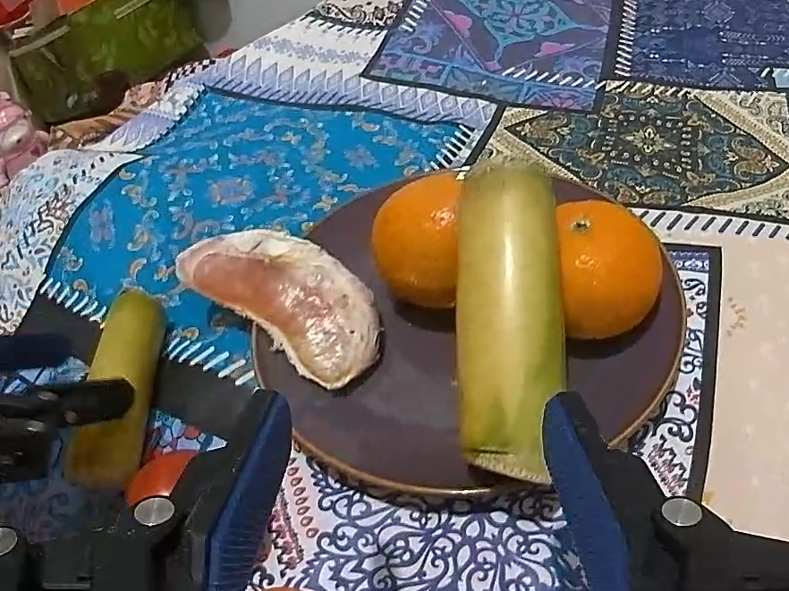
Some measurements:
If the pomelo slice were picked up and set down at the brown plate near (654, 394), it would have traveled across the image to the right.
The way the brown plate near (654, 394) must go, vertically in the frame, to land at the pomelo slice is up.
